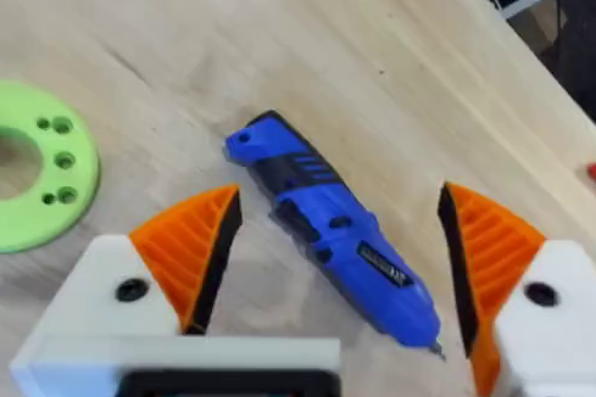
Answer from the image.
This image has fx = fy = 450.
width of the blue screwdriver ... 0.053 m.
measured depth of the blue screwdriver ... 0.294 m.
